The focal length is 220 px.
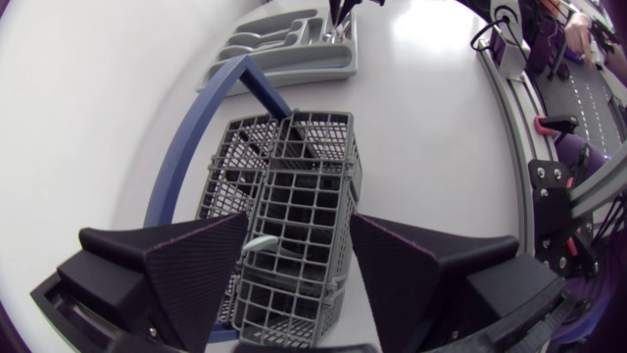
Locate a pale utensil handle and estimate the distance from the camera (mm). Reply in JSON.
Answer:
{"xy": [260, 242], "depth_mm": 153}

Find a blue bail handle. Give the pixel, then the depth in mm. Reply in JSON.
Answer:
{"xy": [180, 140], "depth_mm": 111}

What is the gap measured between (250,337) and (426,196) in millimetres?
254

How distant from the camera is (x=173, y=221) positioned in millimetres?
370

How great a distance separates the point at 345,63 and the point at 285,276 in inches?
15.48

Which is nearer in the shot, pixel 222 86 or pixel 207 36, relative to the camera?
pixel 222 86

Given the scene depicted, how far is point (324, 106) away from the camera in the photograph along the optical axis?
0.38 metres

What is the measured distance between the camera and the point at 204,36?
29.91 inches

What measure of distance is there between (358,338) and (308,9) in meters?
0.69

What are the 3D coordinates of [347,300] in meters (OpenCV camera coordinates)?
(0.052, 0.170, 0.227)

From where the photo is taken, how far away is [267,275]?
15.9 cm

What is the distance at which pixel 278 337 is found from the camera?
13.1 centimetres

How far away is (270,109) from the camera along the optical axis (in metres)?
0.21

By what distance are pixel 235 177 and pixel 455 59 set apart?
0.45 metres

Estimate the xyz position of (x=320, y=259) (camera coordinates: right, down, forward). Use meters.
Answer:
(0.013, 0.077, 0.161)

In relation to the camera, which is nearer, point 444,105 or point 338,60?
point 444,105

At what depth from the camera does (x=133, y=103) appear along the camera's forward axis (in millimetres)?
524

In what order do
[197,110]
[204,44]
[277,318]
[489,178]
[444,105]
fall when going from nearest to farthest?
[197,110]
[277,318]
[489,178]
[444,105]
[204,44]

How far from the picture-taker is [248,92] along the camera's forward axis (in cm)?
46.3
